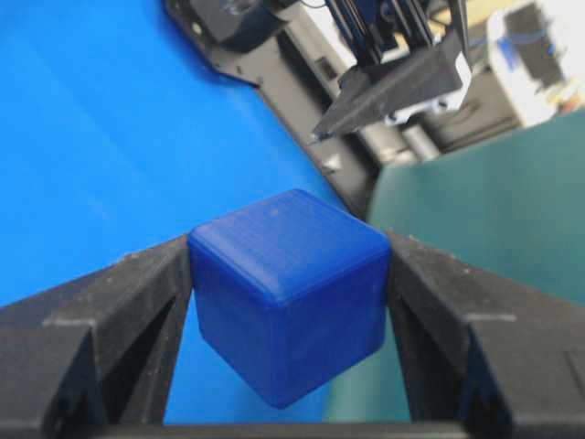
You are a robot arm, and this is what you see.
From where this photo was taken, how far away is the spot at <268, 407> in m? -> 0.611 m.
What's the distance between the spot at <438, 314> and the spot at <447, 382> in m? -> 0.018 m.
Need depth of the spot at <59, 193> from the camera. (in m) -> 0.480 m.
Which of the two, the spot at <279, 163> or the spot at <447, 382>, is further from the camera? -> The spot at <279, 163>.
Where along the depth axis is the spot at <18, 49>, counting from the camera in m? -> 0.485 m.
